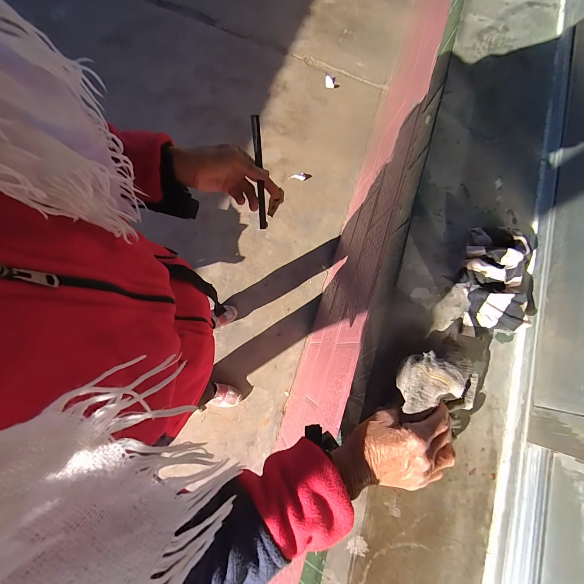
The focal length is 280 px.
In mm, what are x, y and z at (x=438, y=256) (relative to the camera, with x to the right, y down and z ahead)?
(224, -54, 431)

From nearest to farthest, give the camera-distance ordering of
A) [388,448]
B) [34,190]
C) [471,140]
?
[34,190] → [388,448] → [471,140]

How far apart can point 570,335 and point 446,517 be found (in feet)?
0.90

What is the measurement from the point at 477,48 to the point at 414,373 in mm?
586

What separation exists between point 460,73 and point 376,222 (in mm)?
428

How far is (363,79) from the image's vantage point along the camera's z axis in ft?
5.17

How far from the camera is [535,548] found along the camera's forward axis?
1.105ft

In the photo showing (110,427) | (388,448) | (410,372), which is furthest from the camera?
(410,372)

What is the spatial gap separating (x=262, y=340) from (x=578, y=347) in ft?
3.67

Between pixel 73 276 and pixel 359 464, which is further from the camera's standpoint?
pixel 359 464

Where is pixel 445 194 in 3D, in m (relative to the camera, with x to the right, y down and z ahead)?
(0.247, -0.157, 0.454)

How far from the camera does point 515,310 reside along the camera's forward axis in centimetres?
37.6

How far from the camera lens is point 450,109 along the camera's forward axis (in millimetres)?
481

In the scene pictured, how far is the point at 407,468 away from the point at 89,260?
355 millimetres

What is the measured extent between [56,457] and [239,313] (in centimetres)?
125.4

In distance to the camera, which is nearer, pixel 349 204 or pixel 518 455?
pixel 518 455

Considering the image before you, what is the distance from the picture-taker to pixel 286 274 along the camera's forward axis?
4.632 feet

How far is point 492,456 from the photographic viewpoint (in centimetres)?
36.8

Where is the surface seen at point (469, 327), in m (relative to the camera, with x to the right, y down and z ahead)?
(0.254, 0.051, 0.403)

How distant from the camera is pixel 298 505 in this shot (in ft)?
0.88

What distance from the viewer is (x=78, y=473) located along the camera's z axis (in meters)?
0.10

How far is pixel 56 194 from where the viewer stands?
0.553ft

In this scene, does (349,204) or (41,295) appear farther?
(349,204)
